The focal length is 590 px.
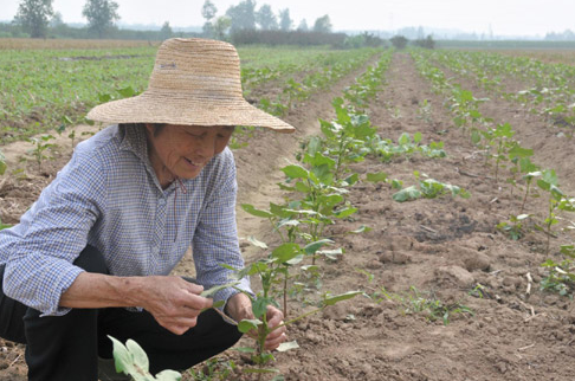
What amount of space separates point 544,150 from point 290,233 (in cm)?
535

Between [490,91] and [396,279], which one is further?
[490,91]

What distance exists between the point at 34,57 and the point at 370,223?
68.4 ft

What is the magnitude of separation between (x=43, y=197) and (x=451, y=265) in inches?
85.5

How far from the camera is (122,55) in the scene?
29577 millimetres

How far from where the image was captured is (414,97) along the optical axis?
40.8 ft

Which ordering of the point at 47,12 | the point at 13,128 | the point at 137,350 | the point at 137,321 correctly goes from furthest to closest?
the point at 47,12 → the point at 13,128 → the point at 137,321 → the point at 137,350

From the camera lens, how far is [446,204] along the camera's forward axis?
14.2ft

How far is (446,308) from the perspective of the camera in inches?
108

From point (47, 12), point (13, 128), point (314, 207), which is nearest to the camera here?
point (314, 207)

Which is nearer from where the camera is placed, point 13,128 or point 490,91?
point 13,128

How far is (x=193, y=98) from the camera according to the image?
1.83m

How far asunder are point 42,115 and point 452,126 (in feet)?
18.2

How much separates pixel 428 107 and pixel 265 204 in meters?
5.88

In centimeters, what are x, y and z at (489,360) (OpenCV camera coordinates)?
(80, 67, 233)

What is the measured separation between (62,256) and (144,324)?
19.7 inches

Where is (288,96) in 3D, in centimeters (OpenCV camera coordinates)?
(1, -161, 1016)

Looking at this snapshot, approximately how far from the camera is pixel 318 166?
9.97 ft

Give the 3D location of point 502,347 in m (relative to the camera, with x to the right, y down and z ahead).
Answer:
(0.88, 0.64, 2.41)

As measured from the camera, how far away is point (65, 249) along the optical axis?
1707 mm

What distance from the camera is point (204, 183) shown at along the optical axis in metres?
2.10

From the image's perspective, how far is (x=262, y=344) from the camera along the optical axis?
1.94 metres

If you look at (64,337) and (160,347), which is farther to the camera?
(160,347)
